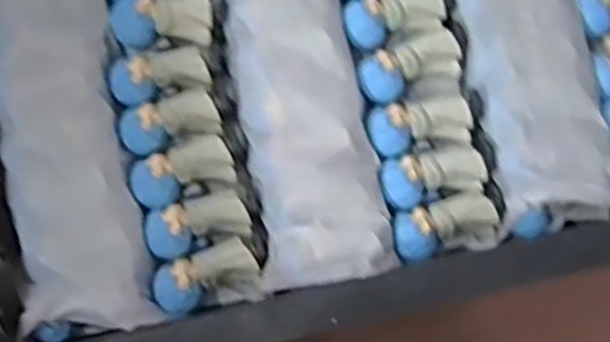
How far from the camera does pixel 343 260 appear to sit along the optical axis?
415mm

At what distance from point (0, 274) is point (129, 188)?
3.16 inches

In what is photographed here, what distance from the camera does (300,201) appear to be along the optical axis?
1.380ft

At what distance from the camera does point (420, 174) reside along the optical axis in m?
0.429

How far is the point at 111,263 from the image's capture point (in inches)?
15.98

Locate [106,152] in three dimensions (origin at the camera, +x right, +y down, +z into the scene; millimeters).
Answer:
(-104, -10, 421)

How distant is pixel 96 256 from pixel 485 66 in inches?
9.01

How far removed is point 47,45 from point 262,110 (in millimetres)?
121

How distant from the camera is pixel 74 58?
1.410 ft

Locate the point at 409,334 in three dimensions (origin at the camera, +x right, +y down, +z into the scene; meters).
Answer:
(0.133, 0.210, 1.040)

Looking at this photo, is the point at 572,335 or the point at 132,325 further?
the point at 572,335

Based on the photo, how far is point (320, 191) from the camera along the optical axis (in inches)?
16.50

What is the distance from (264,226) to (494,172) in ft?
0.416

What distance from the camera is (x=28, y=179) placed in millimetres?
423

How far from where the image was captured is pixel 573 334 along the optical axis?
3.396 ft

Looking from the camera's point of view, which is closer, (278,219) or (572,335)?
(278,219)

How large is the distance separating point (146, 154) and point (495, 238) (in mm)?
195

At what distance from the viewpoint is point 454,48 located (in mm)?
434

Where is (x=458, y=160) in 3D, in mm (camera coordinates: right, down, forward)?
(81, -6, 427)

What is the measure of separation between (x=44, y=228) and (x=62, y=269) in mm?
26
